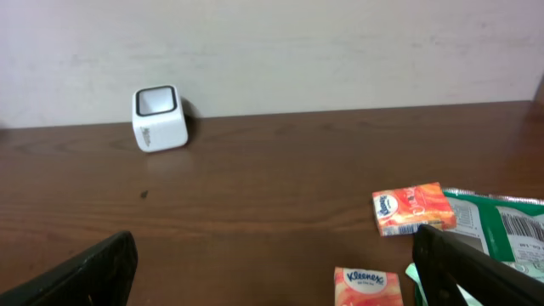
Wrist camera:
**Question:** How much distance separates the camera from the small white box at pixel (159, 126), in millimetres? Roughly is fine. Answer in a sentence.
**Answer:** Looking through the camera, the small white box at pixel (159, 126) is about 483 millimeters away.

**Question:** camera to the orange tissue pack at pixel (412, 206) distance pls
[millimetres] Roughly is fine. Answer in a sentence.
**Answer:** From the viewpoint of this photo, the orange tissue pack at pixel (412, 206) is 291 millimeters away.

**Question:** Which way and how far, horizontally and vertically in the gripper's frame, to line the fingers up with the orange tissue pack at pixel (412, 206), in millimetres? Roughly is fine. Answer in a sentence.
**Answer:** Aligning the claw with the orange tissue pack at pixel (412, 206) in the gripper's own frame takes 151 millimeters to the right and 103 millimeters down.

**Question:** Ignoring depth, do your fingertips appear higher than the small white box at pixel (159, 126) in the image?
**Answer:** No.

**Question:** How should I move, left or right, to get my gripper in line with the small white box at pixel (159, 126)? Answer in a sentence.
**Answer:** To center on the small white box at pixel (159, 126), the arm must translate left.

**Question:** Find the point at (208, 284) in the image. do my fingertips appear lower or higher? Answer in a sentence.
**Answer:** The fingertips are higher in the image.

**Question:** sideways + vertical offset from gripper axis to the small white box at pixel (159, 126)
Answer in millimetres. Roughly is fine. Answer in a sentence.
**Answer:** Aligning the claw with the small white box at pixel (159, 126) in the end effector's frame takes 196 millimeters to the left and 88 millimeters down.

